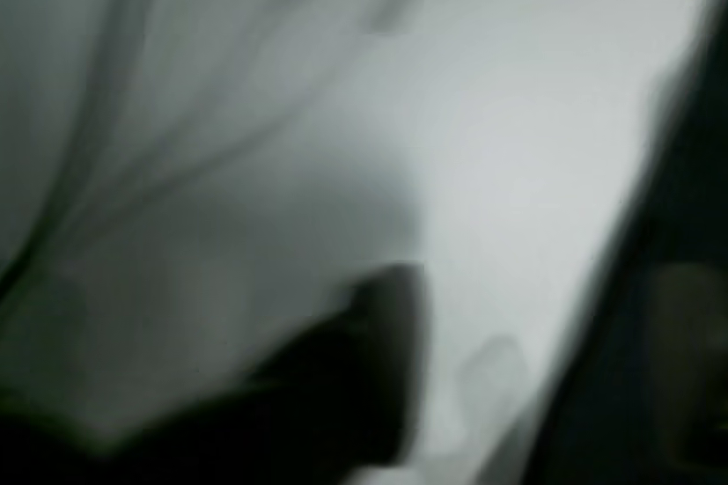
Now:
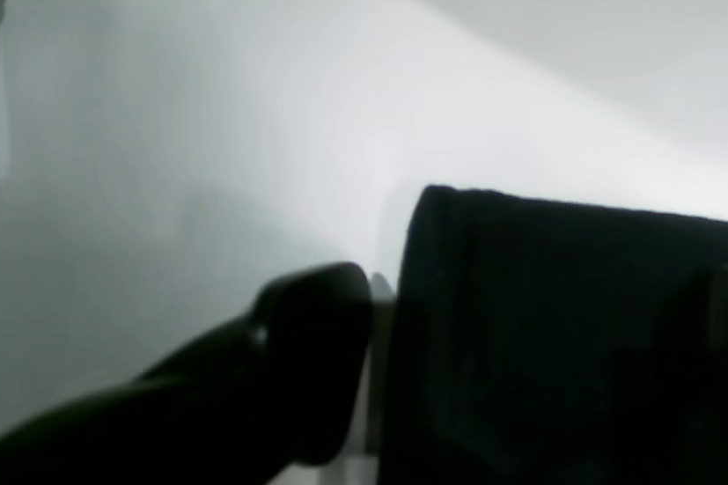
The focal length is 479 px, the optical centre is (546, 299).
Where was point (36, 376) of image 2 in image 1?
out of view
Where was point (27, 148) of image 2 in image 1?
out of view
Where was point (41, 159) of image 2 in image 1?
out of view
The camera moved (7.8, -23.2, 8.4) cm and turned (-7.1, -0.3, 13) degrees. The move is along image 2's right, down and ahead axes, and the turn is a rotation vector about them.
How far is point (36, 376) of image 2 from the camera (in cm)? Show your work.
Same point in image 1: out of view, so can't triangulate
Estimated depth ≈ 11.5 cm
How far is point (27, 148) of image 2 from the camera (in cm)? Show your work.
Same point in image 1: out of view, so can't triangulate
Estimated depth ≈ 11.2 cm
